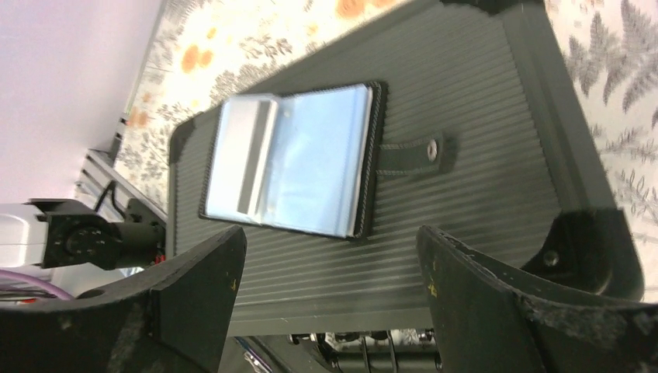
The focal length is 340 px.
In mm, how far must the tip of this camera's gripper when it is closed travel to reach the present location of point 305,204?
75

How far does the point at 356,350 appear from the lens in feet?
0.952

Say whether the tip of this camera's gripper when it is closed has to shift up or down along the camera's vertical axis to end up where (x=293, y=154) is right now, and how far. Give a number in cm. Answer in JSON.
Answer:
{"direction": "up", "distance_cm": 4.3}

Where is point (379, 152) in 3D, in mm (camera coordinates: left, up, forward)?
(-29, 23, 206)

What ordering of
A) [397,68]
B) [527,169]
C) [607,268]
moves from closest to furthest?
[607,268] → [527,169] → [397,68]

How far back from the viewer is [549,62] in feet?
0.549

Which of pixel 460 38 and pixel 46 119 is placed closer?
pixel 460 38

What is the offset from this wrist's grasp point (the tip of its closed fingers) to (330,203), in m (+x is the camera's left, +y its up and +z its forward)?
(0.000, 0.010, 0.062)

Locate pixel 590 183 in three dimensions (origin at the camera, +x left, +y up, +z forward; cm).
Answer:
(-11.7, 0.3, 15.0)

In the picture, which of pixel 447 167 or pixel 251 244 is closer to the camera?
pixel 447 167

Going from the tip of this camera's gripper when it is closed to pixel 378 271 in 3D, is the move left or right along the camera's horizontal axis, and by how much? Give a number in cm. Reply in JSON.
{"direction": "right", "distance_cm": 2.8}

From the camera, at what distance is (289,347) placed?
340 millimetres

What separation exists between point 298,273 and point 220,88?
33.1 cm

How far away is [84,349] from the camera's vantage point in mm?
55

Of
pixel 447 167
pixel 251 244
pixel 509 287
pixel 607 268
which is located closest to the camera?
pixel 509 287

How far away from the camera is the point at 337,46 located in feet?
0.787

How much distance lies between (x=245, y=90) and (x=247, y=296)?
168mm

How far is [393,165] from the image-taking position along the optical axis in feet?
0.659

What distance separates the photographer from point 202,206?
0.279 meters

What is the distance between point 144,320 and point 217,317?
45mm

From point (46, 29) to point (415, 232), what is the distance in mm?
682

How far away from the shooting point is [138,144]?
0.557 meters

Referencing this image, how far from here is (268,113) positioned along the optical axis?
25.0 centimetres

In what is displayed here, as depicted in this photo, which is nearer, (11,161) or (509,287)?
(509,287)

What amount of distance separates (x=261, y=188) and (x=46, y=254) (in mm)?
290

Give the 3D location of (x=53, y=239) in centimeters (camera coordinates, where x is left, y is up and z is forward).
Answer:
(30.4, -5.4, 36.1)

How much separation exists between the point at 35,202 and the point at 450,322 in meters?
0.474
